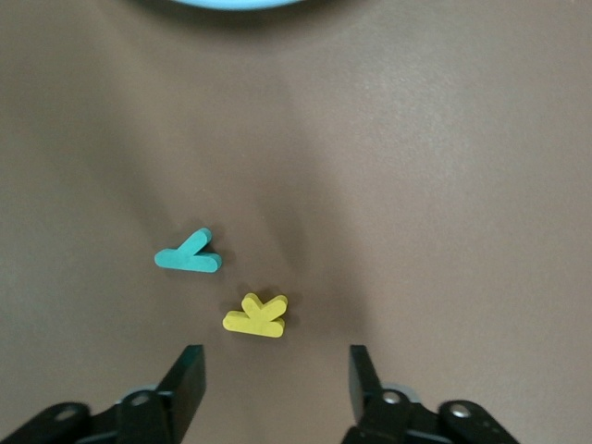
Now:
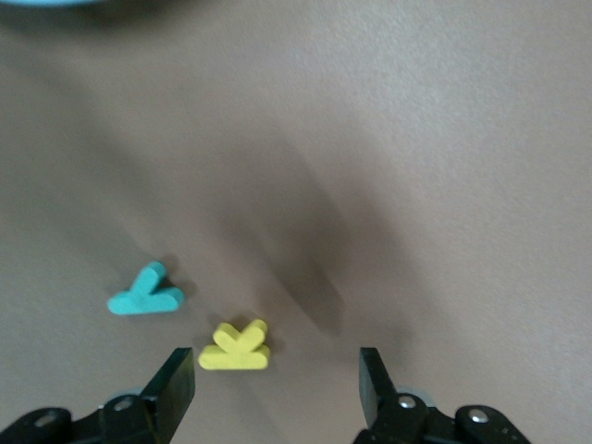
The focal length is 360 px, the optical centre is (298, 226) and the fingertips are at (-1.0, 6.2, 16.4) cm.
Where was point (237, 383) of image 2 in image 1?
[253, 346]
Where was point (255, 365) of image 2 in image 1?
[271, 334]
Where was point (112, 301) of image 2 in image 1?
[159, 255]
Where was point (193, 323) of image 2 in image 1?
[224, 288]
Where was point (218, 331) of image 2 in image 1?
[246, 298]
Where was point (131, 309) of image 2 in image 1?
[175, 265]
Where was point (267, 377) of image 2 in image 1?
[280, 346]
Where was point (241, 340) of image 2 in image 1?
[265, 309]
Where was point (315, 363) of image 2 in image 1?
[321, 341]
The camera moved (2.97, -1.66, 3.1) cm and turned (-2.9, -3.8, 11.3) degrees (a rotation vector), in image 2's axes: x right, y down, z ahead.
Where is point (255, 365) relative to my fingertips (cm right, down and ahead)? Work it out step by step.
In image 1: (271, 334)
Lens distortion: small
With the camera's turn undone = (271, 334) rotated by (2.9, 3.8, -11.3) degrees = (315, 315)
Shift in x = 315 - 255 = 60 px
Pixels from centre = 315 - 298 = 17 px
Depth = (focal length * move right - pixels from centre * move ahead) / shift = (360 * 2.97 - 17 * 3.1) / 60 = (1069.2 - 52.7) / 60 = 1016.5 / 60 = 16.9 cm
Right of the camera = (x - centre x) * depth / focal length = (255 - 298) * 16.9 / 360 = -2.0 cm
Down from the camera = (y - centre y) * depth / focal length = (365 - 226) * 16.9 / 360 = 6.5 cm
Offset = (right, down, depth) - fingertips = (-2.0, 6.5, 16.9) - (-1.0, 6.2, 16.4) = (-1.0, 0.3, 0.5) cm
Would closing now pinch that exact spot? maybe
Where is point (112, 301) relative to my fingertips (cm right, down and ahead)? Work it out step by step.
In image 1: (159, 255)
Lens distortion: small
With the camera's turn undone = (159, 255) rotated by (2.9, 3.8, -11.3) degrees = (193, 260)
Shift in x = 193 - 112 = 81 px
Pixels from centre = 193 - 298 = -105 px
Depth = (focal length * move right - pixels from centre * move ahead) / shift = (360 * 2.97 - (-105) * 3.1) / 81 = (1069.2 - (-325.5)) / 81 = 1394.7 / 81 = 17.2 cm
Right of the camera: about -9.0 cm
Down from the camera: about 3.6 cm
Offset = (right, down, depth) - fingertips = (-9.0, 3.6, 17.2) - (-1.0, 6.2, 16.4) = (-8.0, -2.6, 0.8) cm
Would closing now pinch that exact spot? no
